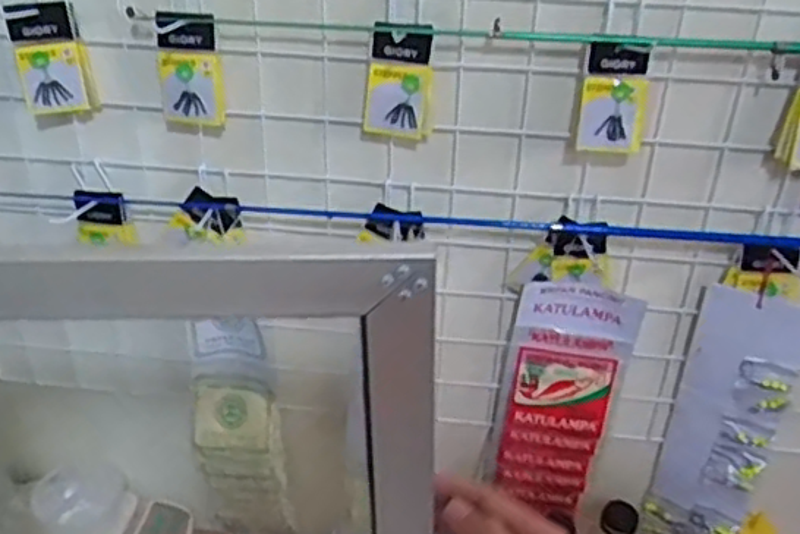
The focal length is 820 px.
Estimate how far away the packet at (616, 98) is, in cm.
67.6
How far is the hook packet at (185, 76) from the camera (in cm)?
71.0
